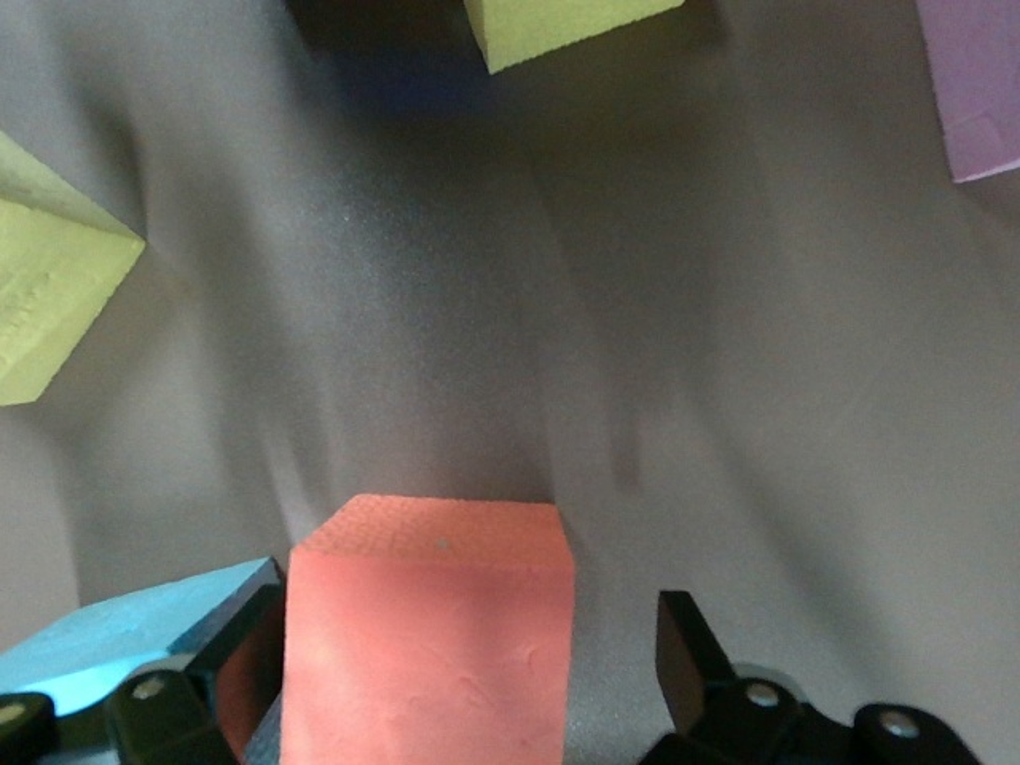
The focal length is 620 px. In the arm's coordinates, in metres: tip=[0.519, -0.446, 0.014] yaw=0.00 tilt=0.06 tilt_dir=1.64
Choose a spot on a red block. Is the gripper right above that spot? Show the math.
Red block: pixel (431, 630)
Spot straight below the gripper: (476, 622)
Offset right in the picture ~ -0.006 m
Offset up in the picture ~ 0.013 m
Picture right, in the arm's axes = (cos(yaw), sin(yaw)) = (cos(0.00), sin(0.00)) = (1.000, 0.000)
Picture up, in the arm's axes = (-sin(yaw), cos(yaw)) = (0.000, 1.000)
Move = offset right * picture right + offset up * picture up = -0.006 * (1.000, 0.000) + 0.013 * (0.000, 1.000) = (-0.006, 0.013) m
Target = tip + move = (0.519, -0.446) + (-0.006, 0.013) = (0.513, -0.433) m
Distance to move = sqrt((-0.006)**2 + 0.013**2) = 0.014 m
Lined up (within 0.02 m)? 0.014 < 0.02, so yes
